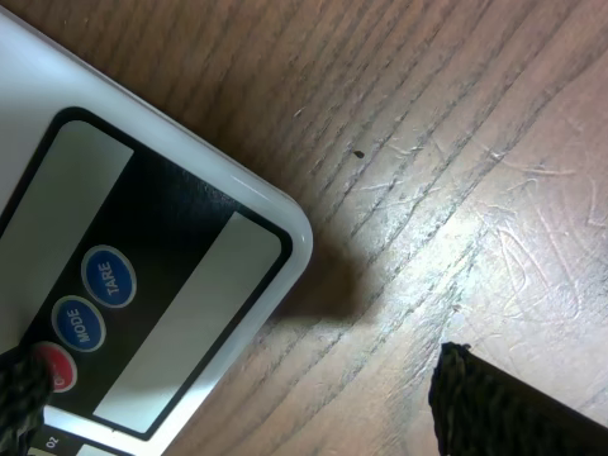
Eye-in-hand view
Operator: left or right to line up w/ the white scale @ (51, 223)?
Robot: Confirmed: left.
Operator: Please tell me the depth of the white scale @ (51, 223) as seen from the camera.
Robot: About 0.082 m.
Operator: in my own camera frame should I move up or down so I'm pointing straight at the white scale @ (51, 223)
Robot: The answer is up.
